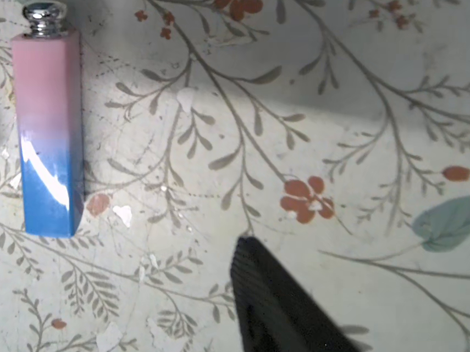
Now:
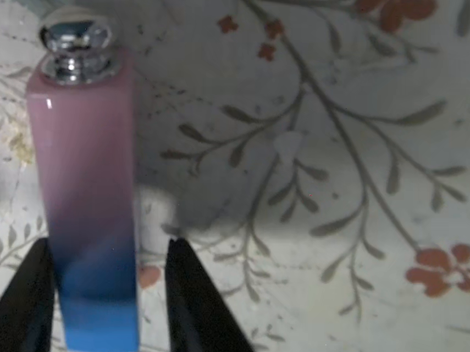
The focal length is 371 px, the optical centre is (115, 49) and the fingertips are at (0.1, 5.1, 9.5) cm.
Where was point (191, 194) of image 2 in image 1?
[126, 134]
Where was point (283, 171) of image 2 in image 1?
[185, 117]
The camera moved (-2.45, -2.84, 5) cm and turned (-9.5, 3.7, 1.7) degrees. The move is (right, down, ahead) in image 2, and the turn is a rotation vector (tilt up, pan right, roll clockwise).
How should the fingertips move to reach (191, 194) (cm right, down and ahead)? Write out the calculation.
Match in image 1: (126, 134)
Lens distortion: small
With the camera's turn undone = (126, 134) rotated by (9.5, -3.7, -1.7) degrees = (104, 71)
Disparity in y = 71 - 194 = -123 px
Pixels from centre = 71 - 49 = 22 px
Depth = (focal length * move down - pixels from centre * move ahead) / disparity = (371 * (-2.84) - 22 * 5) / (-123) = (-1053.64 - 110) / (-123) = -1163.64 / (-123) = 9.5 cm
Right of the camera ≈ 1.9 cm
Down from the camera ≈ 3.5 cm
From the fingertips = (right, down, depth) - fingertips = (1.9, 3.5, 9.5) - (0.1, 5.1, 9.5) = (1.8, -1.6, 0.0) cm
Between the fingers? maybe
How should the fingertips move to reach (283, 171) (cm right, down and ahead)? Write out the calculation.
Match in image 1: (185, 117)
Lens distortion: small
With the camera's turn undone = (185, 117) rotated by (9.5, -3.7, -1.7) degrees = (161, 53)
Disparity in x = 161 - 283 = -122 px
Pixels from centre = 161 - 115 = 46 px
Depth = (focal length * move right - pixels from centre * move ahead) / disparity = (371 * (-2.45) - 46 * 5) / (-122) = (-908.95 - 230) / (-122) = -1138.95 / (-122) = 9.3 cm
Right of the camera ≈ 4.3 cm
Down from the camera ≈ 2.9 cm
From the fingertips = (right, down, depth) - fingertips = (4.3, 2.9, 9.3) - (0.1, 5.1, 9.5) = (4.2, -2.2, -0.2) cm
Between the fingers? no
